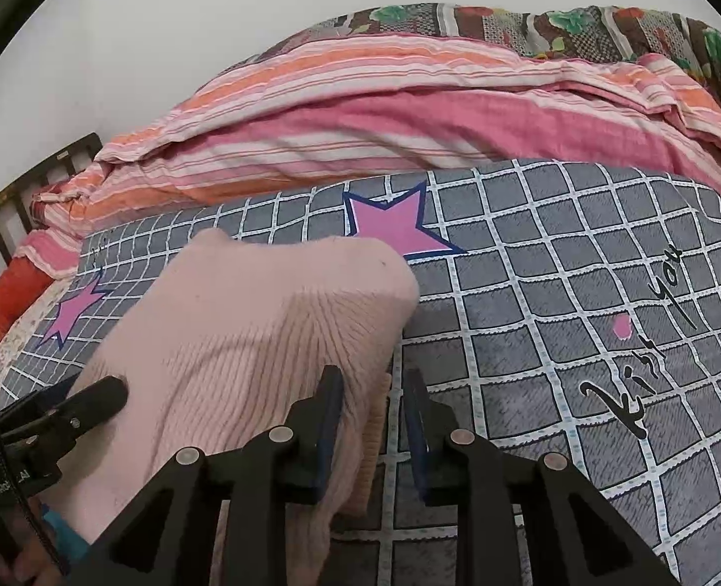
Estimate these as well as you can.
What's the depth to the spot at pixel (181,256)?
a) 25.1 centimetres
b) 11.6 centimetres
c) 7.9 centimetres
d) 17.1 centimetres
a

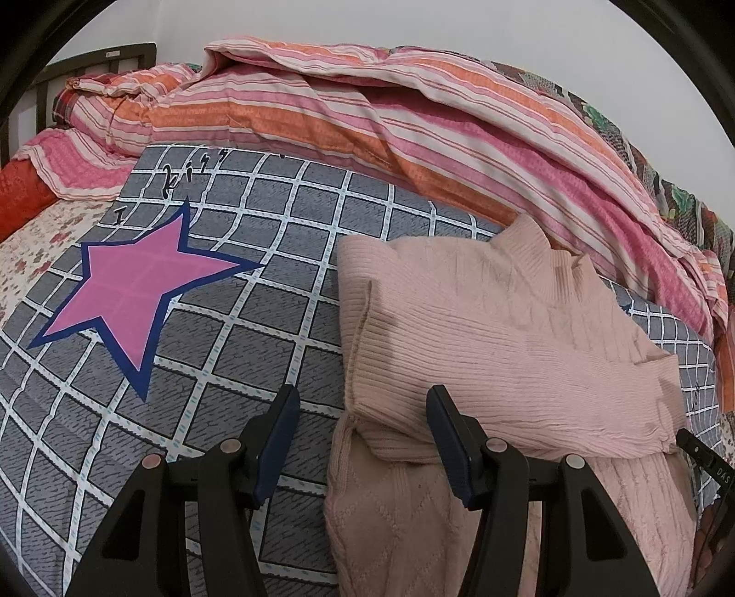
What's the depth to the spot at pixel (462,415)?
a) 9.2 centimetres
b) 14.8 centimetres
a

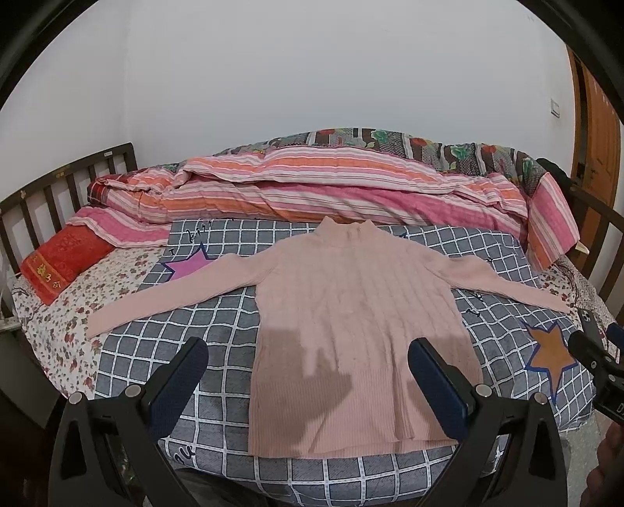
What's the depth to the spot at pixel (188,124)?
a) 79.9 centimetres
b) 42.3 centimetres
a

